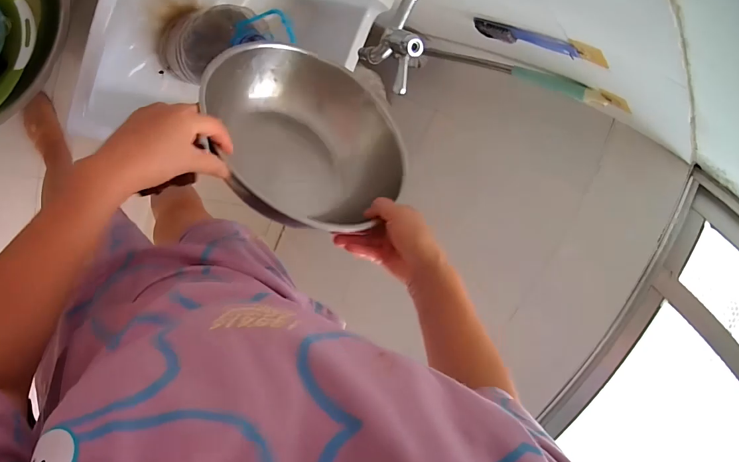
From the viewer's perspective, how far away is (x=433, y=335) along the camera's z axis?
41.9 cm

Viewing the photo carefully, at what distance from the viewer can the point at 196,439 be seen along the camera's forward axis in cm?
14.0

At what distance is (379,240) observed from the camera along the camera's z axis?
500 millimetres

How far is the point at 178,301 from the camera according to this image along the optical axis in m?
0.256

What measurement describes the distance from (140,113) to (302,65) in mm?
276

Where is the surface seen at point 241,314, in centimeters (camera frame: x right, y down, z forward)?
(-7.9, 5.2, 23.9)

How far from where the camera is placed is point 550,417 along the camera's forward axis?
0.655 meters

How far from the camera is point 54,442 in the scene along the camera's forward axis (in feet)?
0.365

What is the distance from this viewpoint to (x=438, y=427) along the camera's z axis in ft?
0.638

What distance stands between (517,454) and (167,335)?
0.219 metres

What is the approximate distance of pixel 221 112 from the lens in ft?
1.511

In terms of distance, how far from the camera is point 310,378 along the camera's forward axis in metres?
0.204

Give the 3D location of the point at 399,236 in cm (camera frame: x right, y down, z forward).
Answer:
(3.4, 0.6, 45.2)

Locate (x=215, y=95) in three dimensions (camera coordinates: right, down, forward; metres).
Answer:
(-0.171, -0.164, 0.437)
